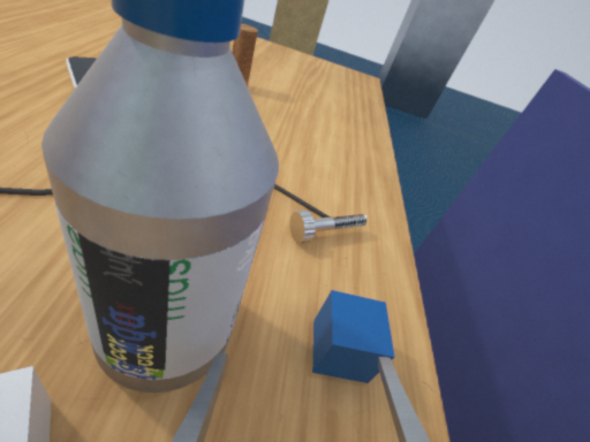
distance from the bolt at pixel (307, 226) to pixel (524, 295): 44.2 cm
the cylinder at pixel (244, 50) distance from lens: 38.6 cm
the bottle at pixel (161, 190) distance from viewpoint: 8.3 cm
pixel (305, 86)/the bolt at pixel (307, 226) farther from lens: pixel (305, 86)
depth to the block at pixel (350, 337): 16.9 cm
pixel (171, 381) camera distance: 15.2 cm
